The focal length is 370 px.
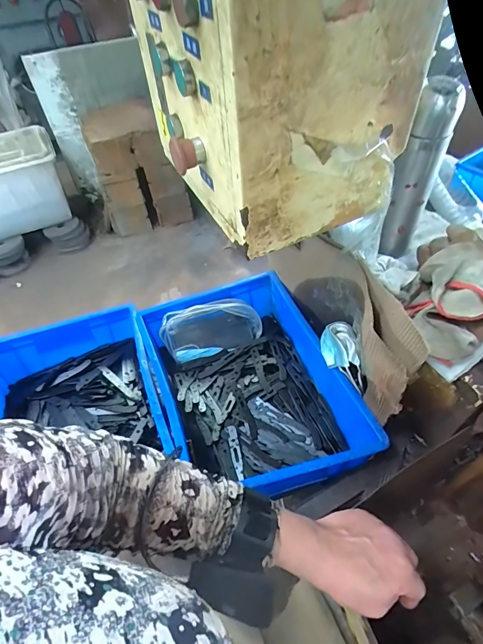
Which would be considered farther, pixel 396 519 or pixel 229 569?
pixel 396 519

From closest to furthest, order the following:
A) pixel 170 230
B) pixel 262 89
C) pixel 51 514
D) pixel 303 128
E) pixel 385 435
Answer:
pixel 51 514 < pixel 262 89 < pixel 303 128 < pixel 385 435 < pixel 170 230

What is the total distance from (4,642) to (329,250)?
560 mm

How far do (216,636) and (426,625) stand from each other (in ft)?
1.351

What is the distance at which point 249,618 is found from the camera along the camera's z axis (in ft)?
0.965

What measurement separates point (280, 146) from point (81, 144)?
2.349m

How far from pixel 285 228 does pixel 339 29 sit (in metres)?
0.179

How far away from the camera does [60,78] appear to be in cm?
210.4

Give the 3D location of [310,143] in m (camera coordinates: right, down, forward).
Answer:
(0.065, -0.168, 0.349)

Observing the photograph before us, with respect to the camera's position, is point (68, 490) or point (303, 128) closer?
point (68, 490)

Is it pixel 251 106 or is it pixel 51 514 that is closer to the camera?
pixel 51 514

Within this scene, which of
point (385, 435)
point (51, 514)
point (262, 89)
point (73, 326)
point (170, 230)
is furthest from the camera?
point (170, 230)

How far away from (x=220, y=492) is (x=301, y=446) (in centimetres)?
35.1

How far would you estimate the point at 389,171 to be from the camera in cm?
42.3

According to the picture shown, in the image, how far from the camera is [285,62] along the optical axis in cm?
29.3

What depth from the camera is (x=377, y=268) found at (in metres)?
0.513

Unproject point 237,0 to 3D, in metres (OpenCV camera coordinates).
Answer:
(-0.003, -0.217, 0.251)

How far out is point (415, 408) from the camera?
0.592 metres

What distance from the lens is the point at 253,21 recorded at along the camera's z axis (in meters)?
0.262

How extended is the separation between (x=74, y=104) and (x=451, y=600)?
276.5cm

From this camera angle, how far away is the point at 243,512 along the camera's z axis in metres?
0.323

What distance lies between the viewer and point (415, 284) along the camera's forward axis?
0.511m

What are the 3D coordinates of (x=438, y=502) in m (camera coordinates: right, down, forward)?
(0.306, 0.280, 0.575)
